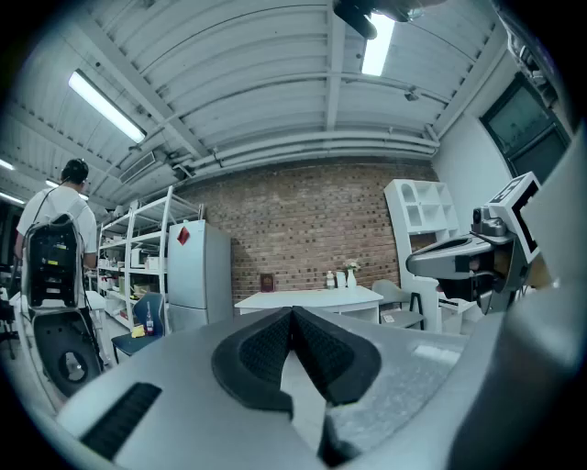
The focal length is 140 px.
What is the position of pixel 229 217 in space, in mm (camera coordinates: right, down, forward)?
(-909, -266, 1875)

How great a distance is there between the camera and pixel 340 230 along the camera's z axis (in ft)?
5.455

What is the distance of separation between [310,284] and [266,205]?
1.173m

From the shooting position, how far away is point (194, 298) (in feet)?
3.561

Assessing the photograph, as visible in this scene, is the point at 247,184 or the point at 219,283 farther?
the point at 247,184

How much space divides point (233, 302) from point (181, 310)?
0.663m

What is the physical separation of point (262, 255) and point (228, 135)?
184.7 centimetres

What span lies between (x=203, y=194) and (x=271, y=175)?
1.214 metres

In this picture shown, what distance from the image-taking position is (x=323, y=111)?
144.1cm

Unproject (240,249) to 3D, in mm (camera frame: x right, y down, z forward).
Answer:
(-694, 181, 1764)

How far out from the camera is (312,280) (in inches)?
62.63

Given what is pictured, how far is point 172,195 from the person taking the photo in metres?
1.391

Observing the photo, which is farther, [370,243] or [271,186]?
[271,186]

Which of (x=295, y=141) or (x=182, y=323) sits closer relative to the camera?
(x=182, y=323)

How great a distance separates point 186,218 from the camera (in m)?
1.873

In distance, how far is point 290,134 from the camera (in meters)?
1.806

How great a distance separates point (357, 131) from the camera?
4.624 feet

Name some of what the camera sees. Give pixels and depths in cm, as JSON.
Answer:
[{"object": "desk", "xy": [308, 298], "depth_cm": 120.2}]
